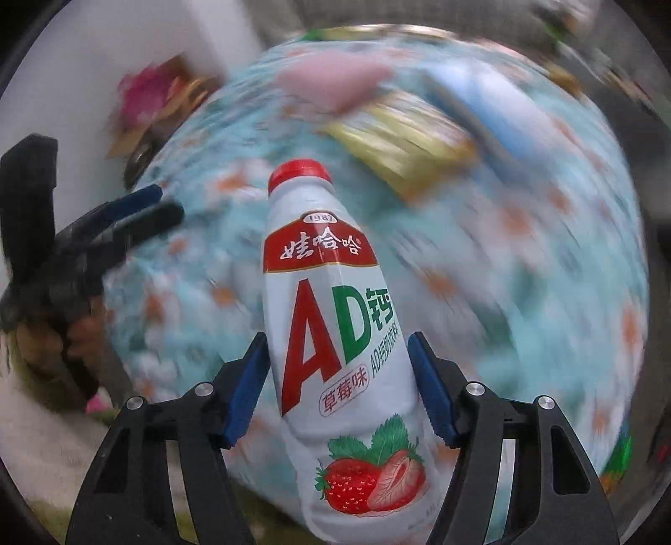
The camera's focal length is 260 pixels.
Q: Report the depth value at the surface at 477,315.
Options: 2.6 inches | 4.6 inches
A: 4.6 inches
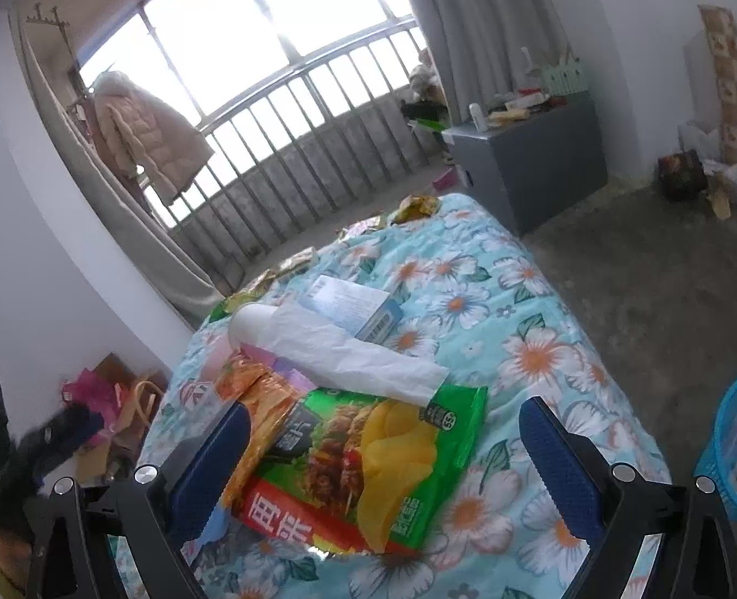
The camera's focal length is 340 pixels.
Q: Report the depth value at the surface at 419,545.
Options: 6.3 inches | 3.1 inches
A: 6.3 inches
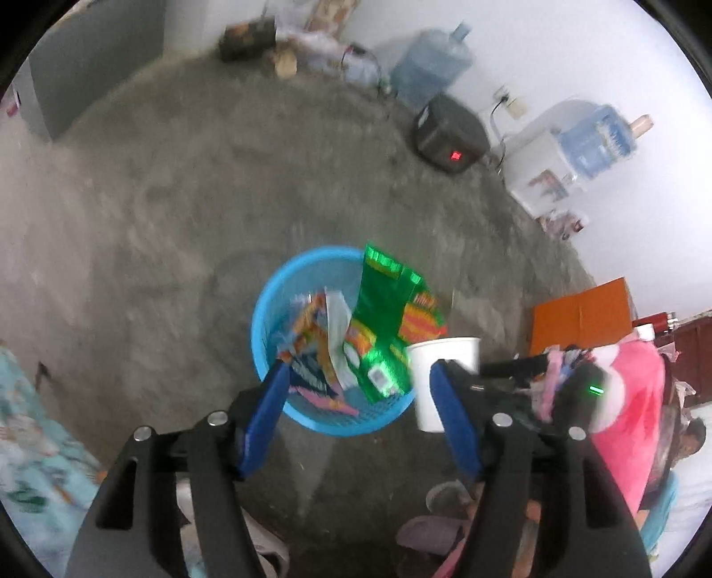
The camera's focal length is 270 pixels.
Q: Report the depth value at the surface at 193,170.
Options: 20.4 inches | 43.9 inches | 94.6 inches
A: 20.4 inches
